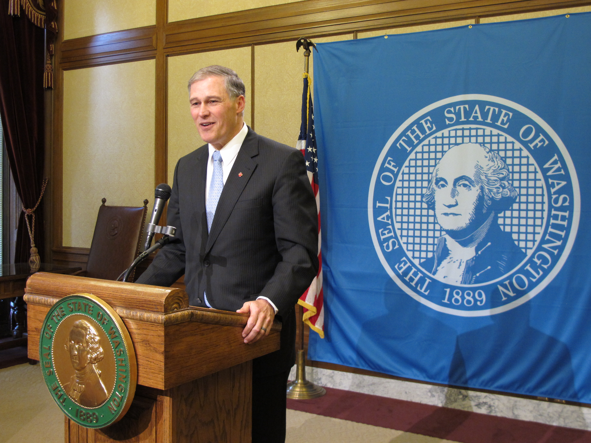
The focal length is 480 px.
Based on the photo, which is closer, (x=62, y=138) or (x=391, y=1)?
(x=391, y=1)

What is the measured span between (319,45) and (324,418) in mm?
2581

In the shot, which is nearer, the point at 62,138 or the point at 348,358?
the point at 348,358

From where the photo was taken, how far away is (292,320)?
167cm

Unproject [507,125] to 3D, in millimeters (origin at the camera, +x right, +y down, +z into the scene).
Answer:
(1339, -607, 3051)

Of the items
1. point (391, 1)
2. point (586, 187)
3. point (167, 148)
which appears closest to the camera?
point (586, 187)

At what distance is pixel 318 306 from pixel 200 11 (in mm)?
2746

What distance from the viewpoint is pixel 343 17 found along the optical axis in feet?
11.9

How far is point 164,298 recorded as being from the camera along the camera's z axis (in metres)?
0.94

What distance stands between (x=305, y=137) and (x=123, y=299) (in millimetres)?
2559

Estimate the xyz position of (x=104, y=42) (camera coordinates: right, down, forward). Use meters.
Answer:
(-1.87, -1.75, 4.72)

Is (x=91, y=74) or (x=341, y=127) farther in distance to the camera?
(x=91, y=74)

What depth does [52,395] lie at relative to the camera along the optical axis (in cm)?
115

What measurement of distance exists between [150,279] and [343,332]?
2.12 meters

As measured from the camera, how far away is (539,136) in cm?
298

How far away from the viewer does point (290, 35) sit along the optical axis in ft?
12.5

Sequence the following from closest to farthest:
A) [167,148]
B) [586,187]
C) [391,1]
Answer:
[586,187], [391,1], [167,148]

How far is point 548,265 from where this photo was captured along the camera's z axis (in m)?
2.95

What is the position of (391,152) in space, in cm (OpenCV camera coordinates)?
(66, -48, 335)

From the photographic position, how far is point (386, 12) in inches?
138

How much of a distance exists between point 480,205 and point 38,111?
14.4 ft

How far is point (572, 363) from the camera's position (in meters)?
2.89

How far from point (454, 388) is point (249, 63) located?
2942 mm
